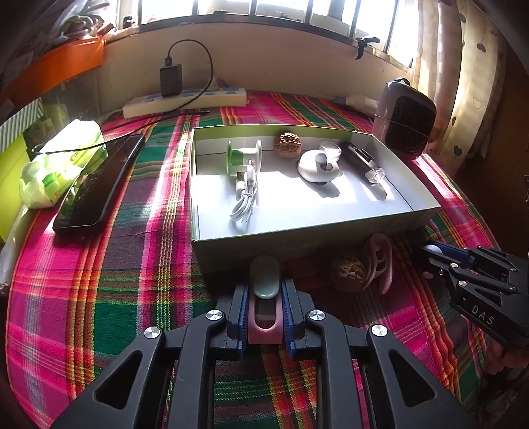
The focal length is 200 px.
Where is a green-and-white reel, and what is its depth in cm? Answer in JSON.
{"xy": [243, 158], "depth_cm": 17.6}
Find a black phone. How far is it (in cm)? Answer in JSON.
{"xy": [99, 185], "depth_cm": 15.5}
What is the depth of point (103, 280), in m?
0.11
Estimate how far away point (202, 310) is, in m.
0.11
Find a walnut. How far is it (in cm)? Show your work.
Pixel: (288, 145)
Endpoints: (273, 145), (302, 145)
Size in pixels = 302 - 273 = 29 px
Real size ≈ 3.1 cm
Distance = focal length * real size / size in pixels = 200 * 3.1 / 29 = 21.4 cm
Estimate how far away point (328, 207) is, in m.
0.18
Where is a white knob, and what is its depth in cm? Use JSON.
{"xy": [317, 165], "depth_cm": 19.3}
